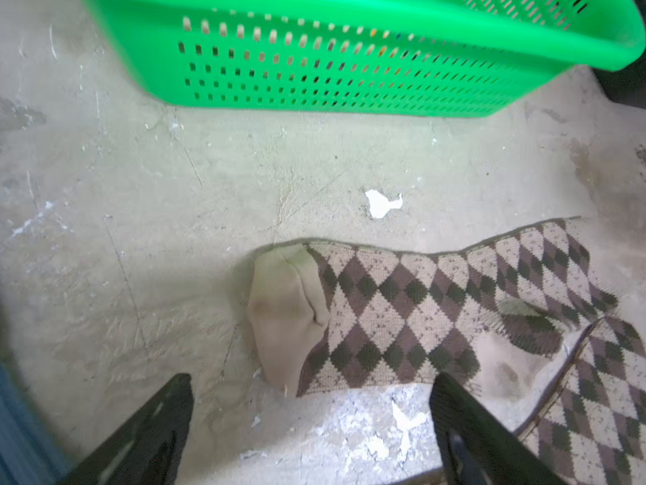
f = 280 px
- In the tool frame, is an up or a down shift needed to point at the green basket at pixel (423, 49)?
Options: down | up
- up
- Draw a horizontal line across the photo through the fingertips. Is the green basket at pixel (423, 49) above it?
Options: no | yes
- yes
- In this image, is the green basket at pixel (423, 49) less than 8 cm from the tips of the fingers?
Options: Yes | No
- No
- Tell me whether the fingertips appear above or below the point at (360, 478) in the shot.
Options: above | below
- above
